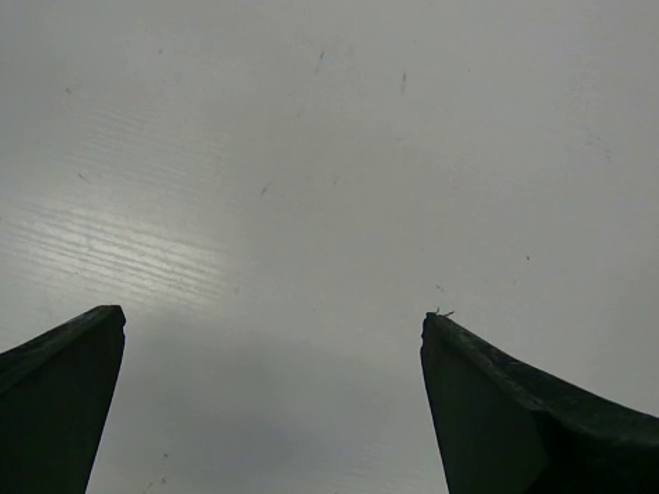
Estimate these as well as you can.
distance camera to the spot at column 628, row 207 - 18.0 in
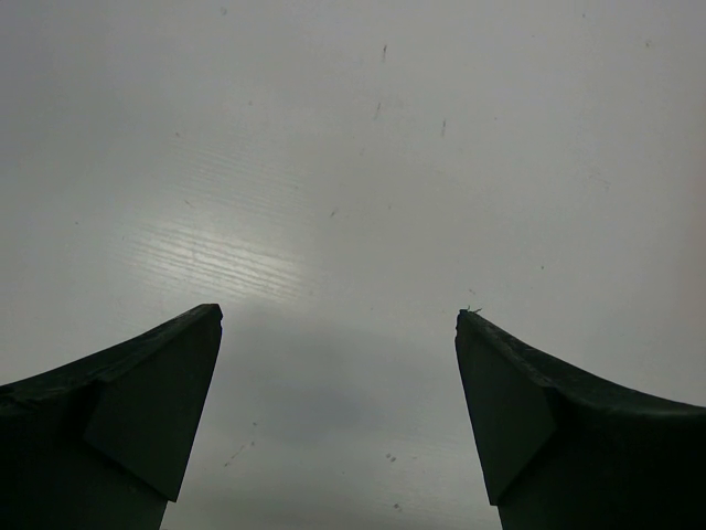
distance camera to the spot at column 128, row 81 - 13.4 in
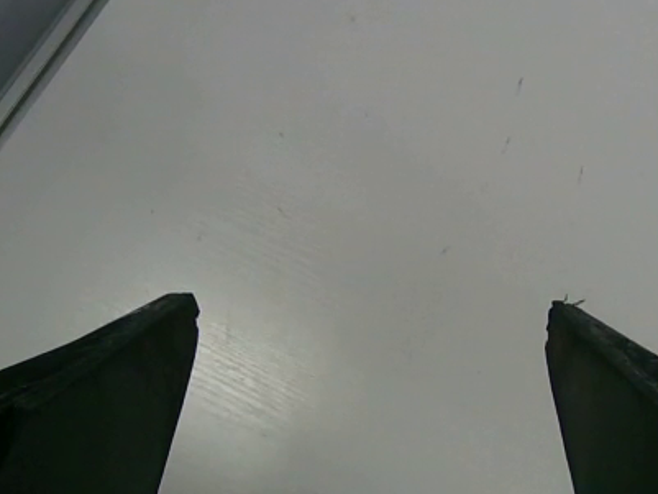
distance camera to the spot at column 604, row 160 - 19.4 in
